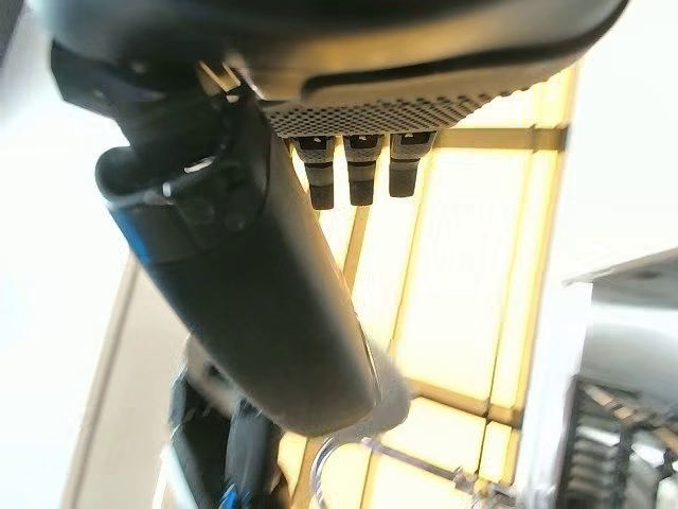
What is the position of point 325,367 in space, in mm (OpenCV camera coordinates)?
(-3, 26, 81)

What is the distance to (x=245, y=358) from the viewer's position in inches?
2.85

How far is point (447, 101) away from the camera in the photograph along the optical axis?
62 mm

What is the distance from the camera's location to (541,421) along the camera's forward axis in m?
0.549

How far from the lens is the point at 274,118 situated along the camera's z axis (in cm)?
7.3

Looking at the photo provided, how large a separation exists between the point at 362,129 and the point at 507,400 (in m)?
0.746

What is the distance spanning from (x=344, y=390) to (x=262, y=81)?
76mm

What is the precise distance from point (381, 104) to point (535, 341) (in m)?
0.747

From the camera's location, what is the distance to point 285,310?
0.220 feet

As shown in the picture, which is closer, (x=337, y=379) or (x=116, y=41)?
(x=116, y=41)

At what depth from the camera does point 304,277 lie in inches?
2.60

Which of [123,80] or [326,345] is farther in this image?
[326,345]

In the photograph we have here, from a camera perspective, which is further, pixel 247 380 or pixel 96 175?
pixel 247 380

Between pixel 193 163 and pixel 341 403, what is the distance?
0.241ft

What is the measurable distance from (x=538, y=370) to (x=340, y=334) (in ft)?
2.157

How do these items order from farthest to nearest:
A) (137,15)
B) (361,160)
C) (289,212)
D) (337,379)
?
1. (361,160)
2. (337,379)
3. (289,212)
4. (137,15)

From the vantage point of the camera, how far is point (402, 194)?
5.96 inches

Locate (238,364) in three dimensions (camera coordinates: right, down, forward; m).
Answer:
(-0.022, 0.023, 0.073)

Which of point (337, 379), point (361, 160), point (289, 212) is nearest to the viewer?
point (289, 212)

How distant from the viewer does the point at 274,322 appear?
68 millimetres

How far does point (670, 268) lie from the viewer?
27.0 cm

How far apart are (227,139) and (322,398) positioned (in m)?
0.069

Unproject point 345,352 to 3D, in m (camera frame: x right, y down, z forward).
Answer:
(0.002, 0.023, 0.083)
